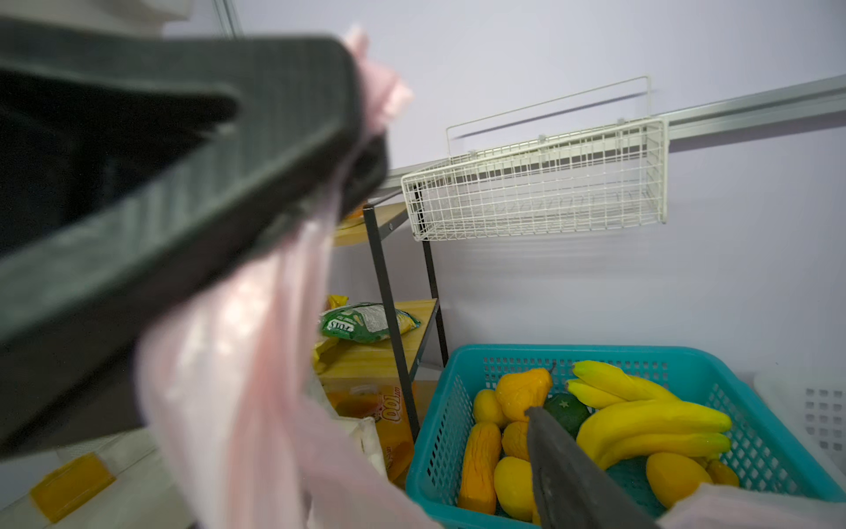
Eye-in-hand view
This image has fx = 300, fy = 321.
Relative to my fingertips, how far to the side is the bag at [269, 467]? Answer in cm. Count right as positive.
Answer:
-2.1
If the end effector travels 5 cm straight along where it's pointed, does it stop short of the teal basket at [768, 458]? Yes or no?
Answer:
yes
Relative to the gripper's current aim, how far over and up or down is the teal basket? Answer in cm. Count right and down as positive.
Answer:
(33.4, 19.9)
